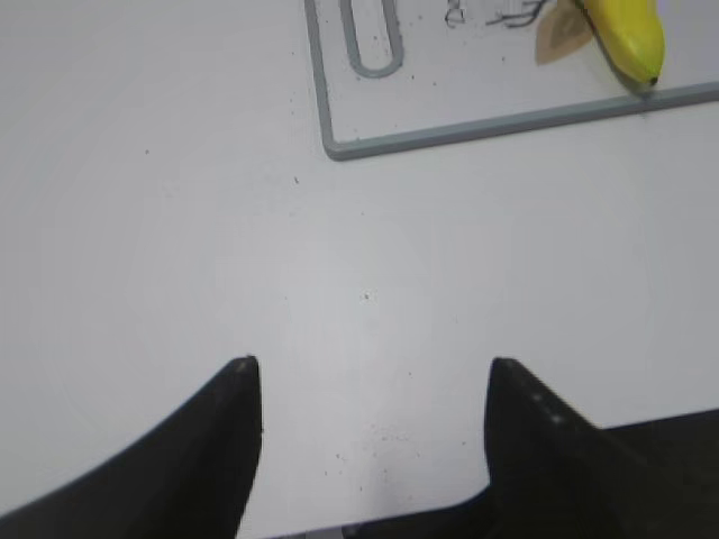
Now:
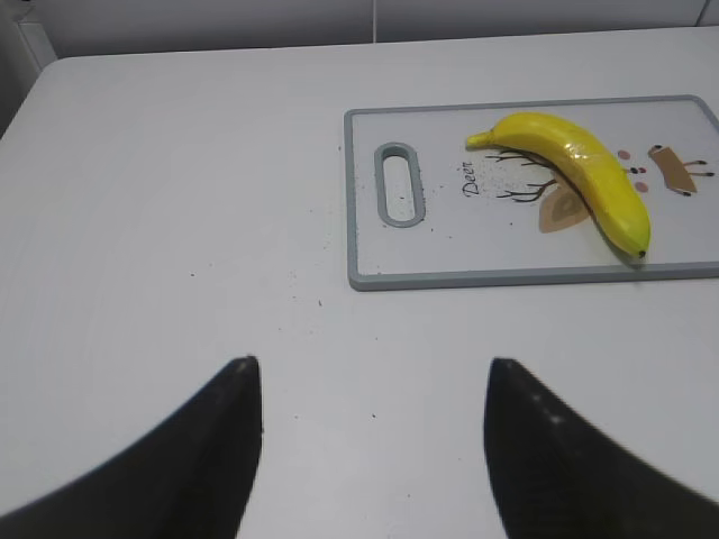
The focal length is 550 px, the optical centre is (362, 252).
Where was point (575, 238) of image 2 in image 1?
[577, 67]
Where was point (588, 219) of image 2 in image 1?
[591, 41]
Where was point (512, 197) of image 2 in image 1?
[504, 21]
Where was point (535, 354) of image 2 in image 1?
[532, 210]
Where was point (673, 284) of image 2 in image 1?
[685, 111]
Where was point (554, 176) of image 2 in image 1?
out of view
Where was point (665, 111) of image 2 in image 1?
out of view
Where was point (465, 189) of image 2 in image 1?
[448, 17]
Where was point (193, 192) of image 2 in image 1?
[132, 58]
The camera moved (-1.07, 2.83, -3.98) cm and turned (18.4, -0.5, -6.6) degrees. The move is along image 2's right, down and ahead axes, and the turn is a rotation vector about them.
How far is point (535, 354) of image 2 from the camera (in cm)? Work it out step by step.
In image 1: (532, 210)
Lens distortion: small
With the camera's turn undone = (532, 210) rotated by (-18.4, 0.5, 6.6) degrees = (536, 410)
Shift in y = 410 - 354 = 56 px
Pixels from centre = 410 - 252 = 158 px
Depth = (focal length * move down - pixels from centre * move ahead) / shift = (550 * 2.83 - 158 * (-3.98)) / 56 = (1556.5 - (-628.84)) / 56 = 2185.34 / 56 = 39.0 cm
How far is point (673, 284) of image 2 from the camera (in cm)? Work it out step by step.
In image 1: (685, 111)
Lens distortion: small
With the camera's turn undone = (685, 111) rotated by (-18.4, 0.5, 6.6) degrees = (689, 328)
Shift in y = 328 - 284 = 44 px
Pixels from centre = 328 - 252 = 76 px
Depth = (focal length * move down - pixels from centre * move ahead) / shift = (550 * 2.83 - 76 * (-3.98)) / 44 = (1556.5 - (-302.48)) / 44 = 1858.98 / 44 = 42.2 cm
